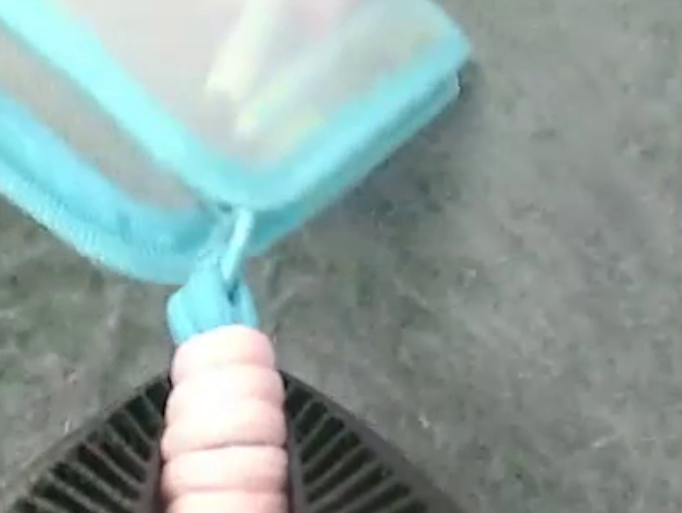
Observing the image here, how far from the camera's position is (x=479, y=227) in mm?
298

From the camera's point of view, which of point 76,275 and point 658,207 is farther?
point 658,207

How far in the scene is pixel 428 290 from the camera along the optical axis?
28.3cm

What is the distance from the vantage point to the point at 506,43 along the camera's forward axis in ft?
1.090

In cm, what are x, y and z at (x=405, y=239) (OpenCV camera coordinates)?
(2.3, -0.6, 28.9)

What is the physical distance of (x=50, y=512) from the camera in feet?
0.300

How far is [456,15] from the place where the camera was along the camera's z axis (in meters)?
0.332

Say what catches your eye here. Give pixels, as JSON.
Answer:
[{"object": "pouch", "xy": [152, 29]}]

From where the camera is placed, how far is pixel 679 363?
0.973 feet

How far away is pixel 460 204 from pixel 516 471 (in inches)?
3.81

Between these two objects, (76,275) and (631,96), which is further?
(631,96)

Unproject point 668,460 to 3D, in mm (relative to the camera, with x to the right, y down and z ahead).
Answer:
(112, 70, 282)

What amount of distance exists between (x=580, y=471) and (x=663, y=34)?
19.4cm

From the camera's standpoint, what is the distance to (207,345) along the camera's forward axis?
0.121 metres

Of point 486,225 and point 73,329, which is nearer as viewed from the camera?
point 73,329

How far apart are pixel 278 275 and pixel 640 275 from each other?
0.451 feet

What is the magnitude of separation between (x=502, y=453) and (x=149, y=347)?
0.398ft

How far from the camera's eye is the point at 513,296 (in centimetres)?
29.1
